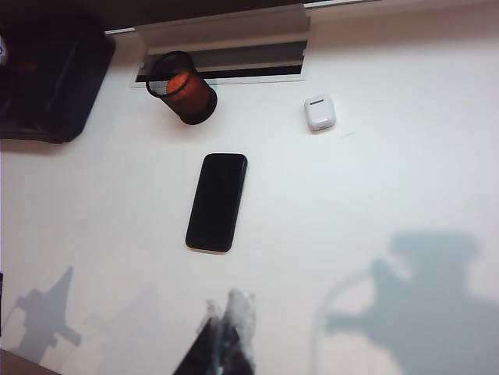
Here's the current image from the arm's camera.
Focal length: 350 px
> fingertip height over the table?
40.1 centimetres
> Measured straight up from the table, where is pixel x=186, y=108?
4.3 centimetres
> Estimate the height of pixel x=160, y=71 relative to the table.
7.3 centimetres
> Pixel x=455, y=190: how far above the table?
0.0 centimetres
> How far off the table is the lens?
49.3 centimetres
